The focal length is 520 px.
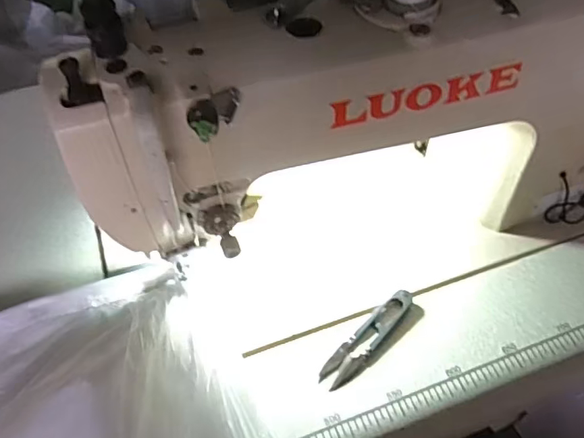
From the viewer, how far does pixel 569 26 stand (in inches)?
13.60

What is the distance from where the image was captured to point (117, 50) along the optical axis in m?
0.286

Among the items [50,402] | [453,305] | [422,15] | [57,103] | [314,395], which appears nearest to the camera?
[57,103]

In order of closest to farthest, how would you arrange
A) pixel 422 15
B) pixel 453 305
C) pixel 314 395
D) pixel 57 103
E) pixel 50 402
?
pixel 57 103 < pixel 422 15 < pixel 50 402 < pixel 314 395 < pixel 453 305

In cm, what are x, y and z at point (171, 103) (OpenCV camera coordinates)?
(-6.3, -6.0, 27.1)

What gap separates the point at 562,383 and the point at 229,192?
548mm

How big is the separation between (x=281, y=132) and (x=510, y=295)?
0.264m

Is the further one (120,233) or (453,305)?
(453,305)

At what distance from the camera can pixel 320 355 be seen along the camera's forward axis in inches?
16.18

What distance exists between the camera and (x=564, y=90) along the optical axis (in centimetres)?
38.4

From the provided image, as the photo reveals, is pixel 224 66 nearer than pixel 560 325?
Yes

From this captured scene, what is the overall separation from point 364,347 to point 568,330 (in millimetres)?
168

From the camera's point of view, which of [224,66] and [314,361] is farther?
[314,361]

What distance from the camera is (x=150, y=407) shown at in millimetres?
366

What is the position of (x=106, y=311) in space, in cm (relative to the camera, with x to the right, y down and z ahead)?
(-15.3, 7.6, 42.7)

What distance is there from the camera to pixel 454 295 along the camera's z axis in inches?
17.55

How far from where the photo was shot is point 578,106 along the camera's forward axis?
0.398m

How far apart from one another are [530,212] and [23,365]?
1.467 ft

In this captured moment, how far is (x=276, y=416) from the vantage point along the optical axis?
38.0 cm

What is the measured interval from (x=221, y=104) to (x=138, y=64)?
0.170ft

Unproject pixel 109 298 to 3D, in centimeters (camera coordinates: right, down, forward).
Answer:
(-15.4, 6.7, 43.8)

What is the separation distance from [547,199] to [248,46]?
328 mm

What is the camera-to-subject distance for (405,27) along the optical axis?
0.301 metres
